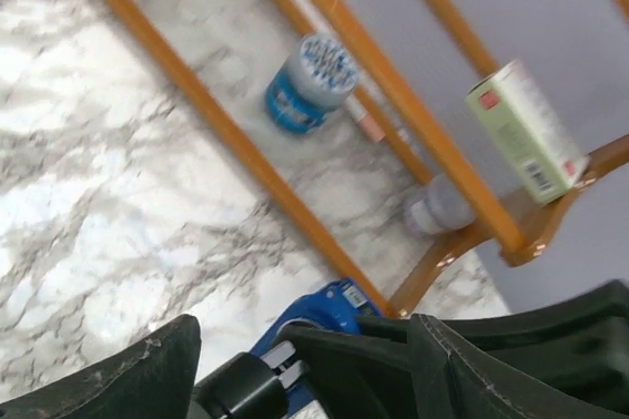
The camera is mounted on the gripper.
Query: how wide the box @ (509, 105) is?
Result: Close to 5.3 centimeters.
